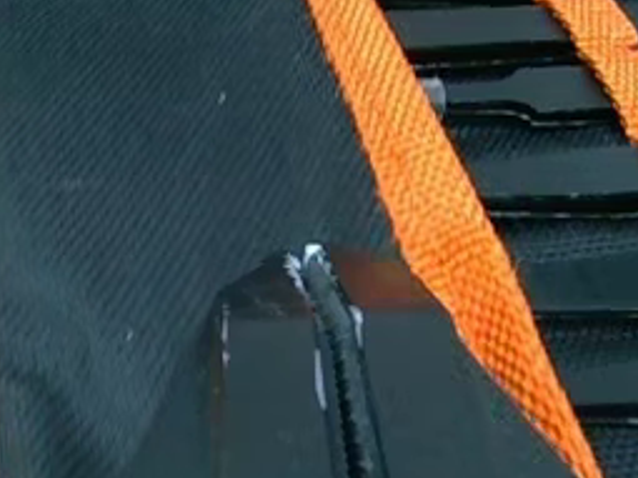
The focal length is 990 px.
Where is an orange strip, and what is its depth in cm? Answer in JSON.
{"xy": [446, 236], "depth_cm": 11.7}
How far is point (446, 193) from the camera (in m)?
0.121
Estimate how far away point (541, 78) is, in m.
0.138
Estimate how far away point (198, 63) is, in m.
0.138
